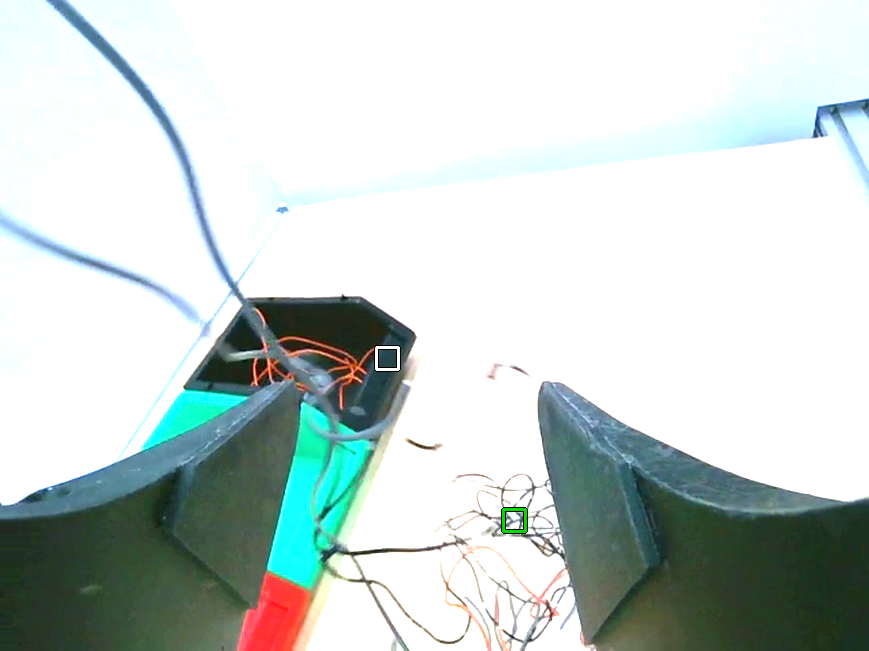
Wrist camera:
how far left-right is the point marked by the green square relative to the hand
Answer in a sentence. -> Compared with the fingertips, the point marked by the green square sits off to the side by 62 mm right.
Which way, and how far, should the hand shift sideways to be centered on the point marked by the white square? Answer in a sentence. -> Taken left-right from the claw, the point marked by the white square is located 40 mm left.
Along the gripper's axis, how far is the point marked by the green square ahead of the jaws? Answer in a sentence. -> Depth-wise, along the approach, the point marked by the green square lies in front of the fingers by 56 mm.
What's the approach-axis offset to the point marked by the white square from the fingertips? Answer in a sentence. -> Along the tool axis, the point marked by the white square sits beyond the tool tip by 207 mm.
